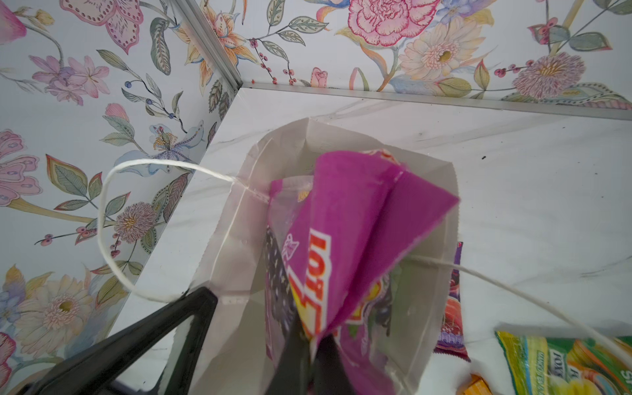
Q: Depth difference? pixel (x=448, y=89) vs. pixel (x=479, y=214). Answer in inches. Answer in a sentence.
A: The front-to-back separation from pixel (x=479, y=214) back to pixel (x=448, y=89) is 4.5 inches.
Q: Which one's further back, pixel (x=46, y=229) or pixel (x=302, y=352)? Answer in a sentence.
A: When pixel (x=46, y=229) and pixel (x=302, y=352) are compared by camera distance, the farther is pixel (x=46, y=229).
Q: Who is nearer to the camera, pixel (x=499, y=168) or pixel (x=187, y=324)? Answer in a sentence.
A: Of pixel (x=499, y=168) and pixel (x=187, y=324), the camera is closer to pixel (x=187, y=324).
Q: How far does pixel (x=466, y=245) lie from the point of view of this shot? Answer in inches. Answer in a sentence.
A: The camera sees pixel (x=466, y=245) at a depth of 14.1 inches.
